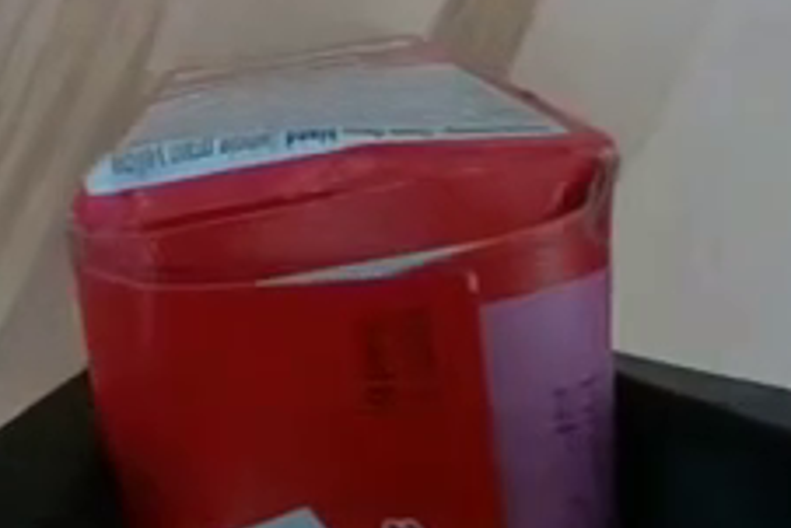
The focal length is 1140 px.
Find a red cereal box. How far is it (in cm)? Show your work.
Location: (355, 480)
Endpoints: (112, 466), (611, 427)
Apparent size = √((611 - 112)² + (466 - 427)²) = 501 px
True size ≈ 3.7 cm
Depth = focal length · true size / apparent size = 1140 · 3.7 / 501 = 8.4 cm
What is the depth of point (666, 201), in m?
0.180
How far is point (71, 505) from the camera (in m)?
0.076
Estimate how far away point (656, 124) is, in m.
0.178
